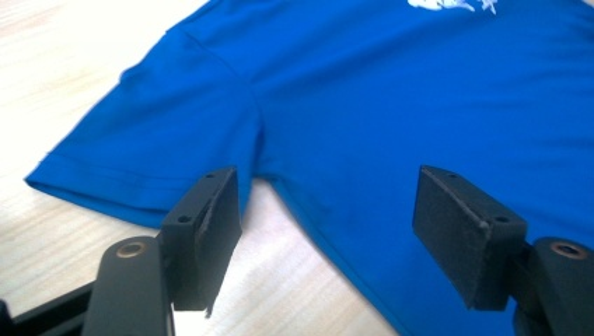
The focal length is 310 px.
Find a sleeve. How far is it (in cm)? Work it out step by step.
Position in the image: (170, 129)
Edges: (114, 215), (240, 80)
Size in the image = √((240 - 114)² + (215 - 80)²) = 185 px
Actual size ≈ 11.5 cm
Distance = focal length · actual size / size in the image = 310 · 11.5 / 185 = 19.3 cm
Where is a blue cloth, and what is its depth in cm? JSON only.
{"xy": [327, 94], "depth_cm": 21.0}
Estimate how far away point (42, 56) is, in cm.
21.4
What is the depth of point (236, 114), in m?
0.196
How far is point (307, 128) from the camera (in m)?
0.194
